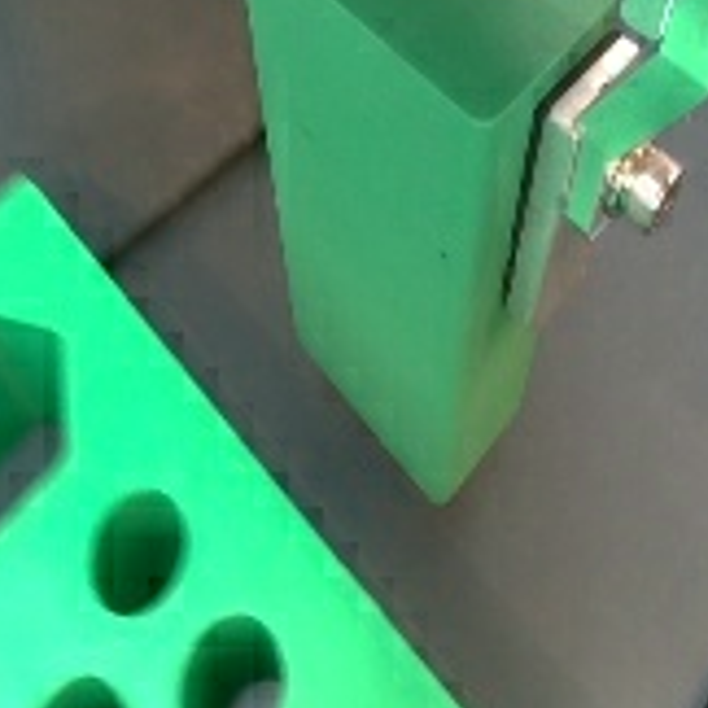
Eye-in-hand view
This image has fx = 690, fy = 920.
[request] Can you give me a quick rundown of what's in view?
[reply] A bright green flat piece with round holes and a larger angular cutout fills the lower left. Near the top centre is a green box-like part, with a metal plate, a green bracket and a shiny bolt at its right side. The surface behind them is plain grey-brown, with a dark line across it at upper left.
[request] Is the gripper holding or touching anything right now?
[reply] Nothing that I can see.
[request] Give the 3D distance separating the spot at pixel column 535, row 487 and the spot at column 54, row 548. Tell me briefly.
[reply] 13.6 centimeters or so.
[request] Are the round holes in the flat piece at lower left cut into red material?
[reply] No, that piece is bright green.
